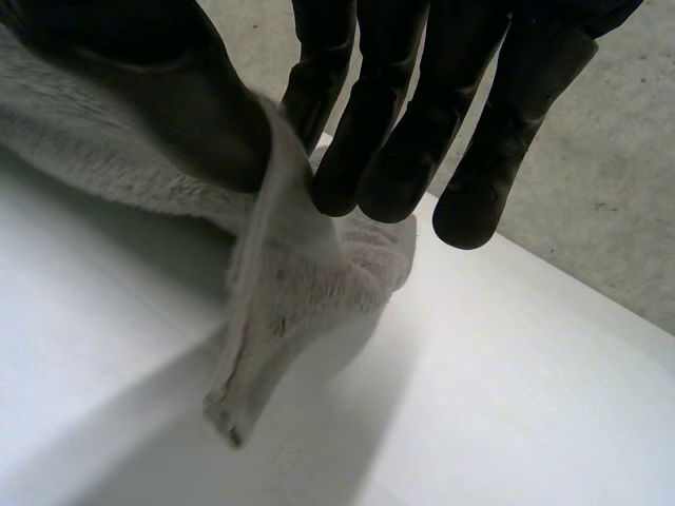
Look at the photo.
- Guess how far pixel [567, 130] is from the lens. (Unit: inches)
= 22.4
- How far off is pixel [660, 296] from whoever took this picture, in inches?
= 22.7
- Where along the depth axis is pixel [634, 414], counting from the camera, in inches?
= 11.9
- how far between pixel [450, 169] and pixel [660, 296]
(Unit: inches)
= 13.5
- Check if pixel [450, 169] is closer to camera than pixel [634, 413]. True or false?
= False.
